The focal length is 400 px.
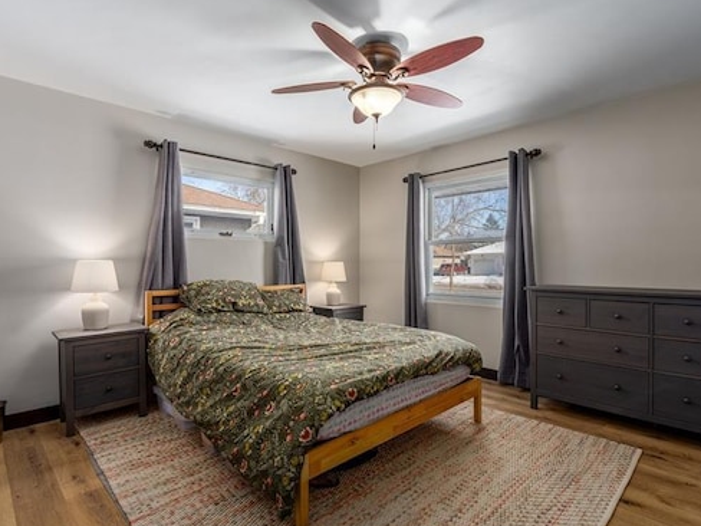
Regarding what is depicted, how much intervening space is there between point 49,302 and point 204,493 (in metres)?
2.05

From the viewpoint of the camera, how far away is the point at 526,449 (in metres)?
2.47

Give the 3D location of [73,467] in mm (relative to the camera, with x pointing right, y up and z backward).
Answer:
(-1604, -1192, -2288)

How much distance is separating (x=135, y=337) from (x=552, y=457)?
300cm

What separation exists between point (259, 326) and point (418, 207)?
7.70 ft

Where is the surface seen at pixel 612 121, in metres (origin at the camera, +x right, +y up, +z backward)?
(2.16, 1.16, -3.30)

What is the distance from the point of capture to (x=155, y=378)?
9.79ft

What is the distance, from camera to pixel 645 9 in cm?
210

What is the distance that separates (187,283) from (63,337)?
1026 mm

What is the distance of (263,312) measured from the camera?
3545 millimetres

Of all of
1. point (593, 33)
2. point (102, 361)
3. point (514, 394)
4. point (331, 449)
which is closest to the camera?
point (331, 449)

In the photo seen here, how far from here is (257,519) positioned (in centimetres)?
181

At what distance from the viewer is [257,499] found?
196 cm

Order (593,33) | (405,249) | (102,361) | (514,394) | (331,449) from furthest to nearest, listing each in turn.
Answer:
(405,249)
(514,394)
(102,361)
(593,33)
(331,449)

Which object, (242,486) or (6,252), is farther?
(6,252)

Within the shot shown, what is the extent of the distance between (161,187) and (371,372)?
2594 mm

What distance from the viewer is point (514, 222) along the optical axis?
12.3 ft

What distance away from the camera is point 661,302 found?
2623mm

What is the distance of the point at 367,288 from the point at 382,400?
3.18m

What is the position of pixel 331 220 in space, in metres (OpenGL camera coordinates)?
(-0.24, 0.52, -5.01)

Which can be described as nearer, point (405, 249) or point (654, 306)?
point (654, 306)

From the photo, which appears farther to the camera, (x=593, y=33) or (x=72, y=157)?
(x=72, y=157)

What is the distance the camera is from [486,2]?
206cm
